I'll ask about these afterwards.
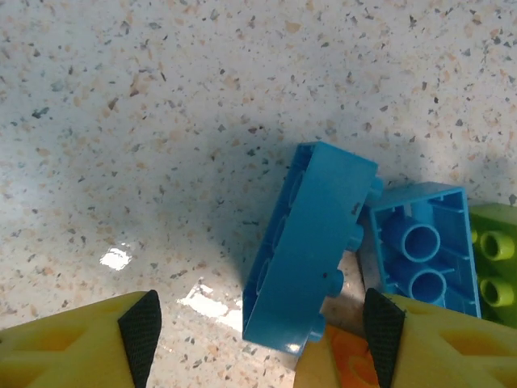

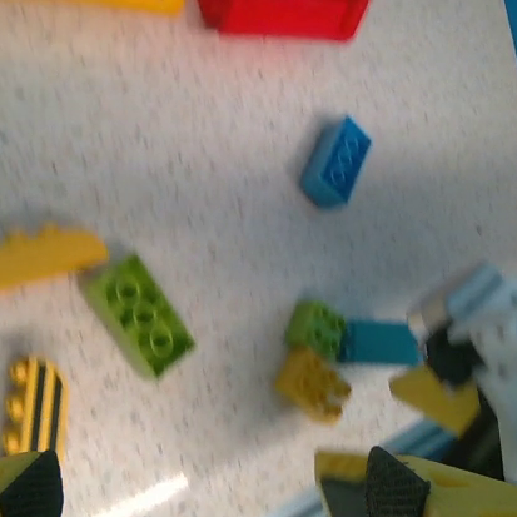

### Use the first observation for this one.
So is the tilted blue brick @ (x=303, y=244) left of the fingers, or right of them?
Right.

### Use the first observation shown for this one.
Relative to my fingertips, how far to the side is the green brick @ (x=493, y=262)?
7.7 centimeters right.

